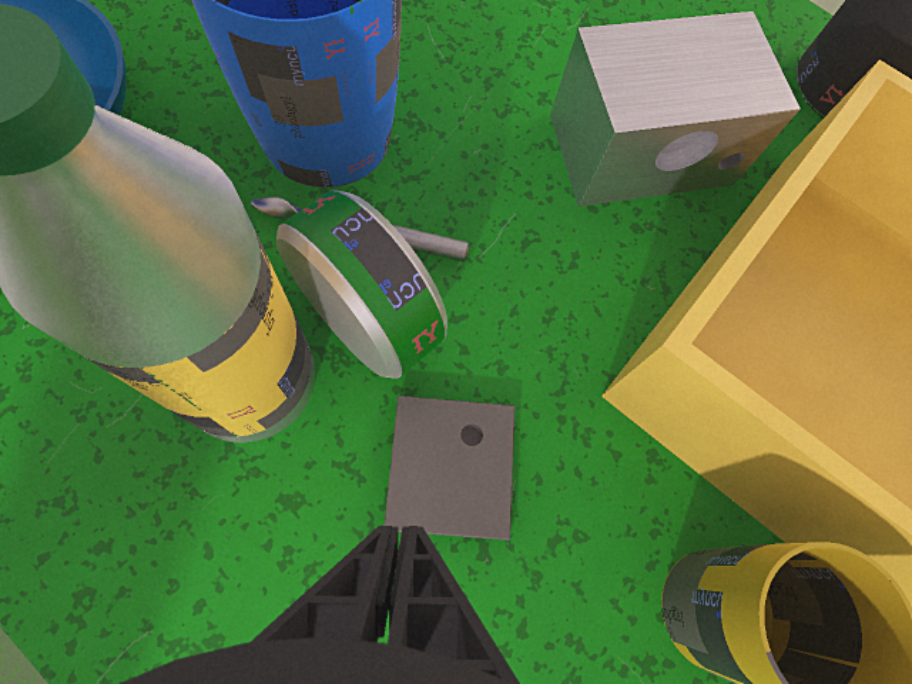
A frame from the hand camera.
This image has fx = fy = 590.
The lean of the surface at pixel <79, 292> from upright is 27 degrees.
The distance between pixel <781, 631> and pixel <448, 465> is 7 inches.
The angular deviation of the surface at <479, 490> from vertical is 90 degrees.
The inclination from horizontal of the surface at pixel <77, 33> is 57 degrees.
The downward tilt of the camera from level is 70 degrees.
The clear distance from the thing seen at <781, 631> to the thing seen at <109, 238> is 7 inches.
